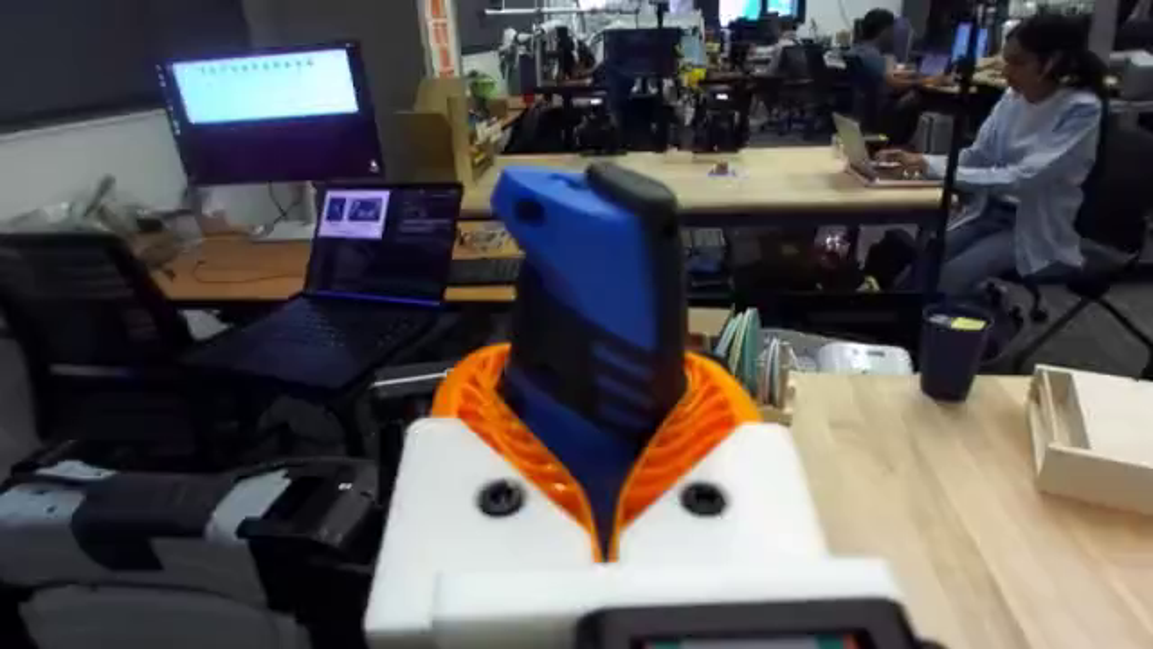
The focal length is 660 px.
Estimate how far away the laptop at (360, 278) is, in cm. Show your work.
True size ≈ 39.5 cm
Opposite edges: (279, 380), (437, 183)
Size in pixels = √((437 - 279)² + (380 - 183)²) = 253 px
Depth = focal length × true size / size in pixels = 660 × 39.5 / 253 = 103.0 cm
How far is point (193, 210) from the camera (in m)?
2.02
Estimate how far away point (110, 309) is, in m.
1.41
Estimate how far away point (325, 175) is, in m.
1.87
